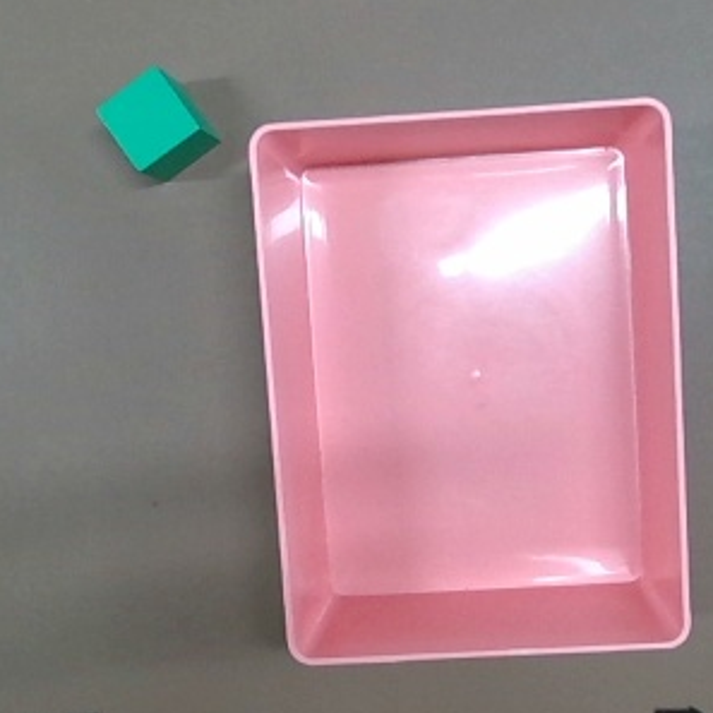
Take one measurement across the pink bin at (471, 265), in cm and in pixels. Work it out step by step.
Real span ≈ 32.8 cm
Edge pixels: (459, 114), (489, 653)
Span in the image = √((489 - 459)² + (653 - 114)²) = 540 px
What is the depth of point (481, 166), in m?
0.63
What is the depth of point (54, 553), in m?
0.67
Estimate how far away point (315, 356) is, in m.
0.65
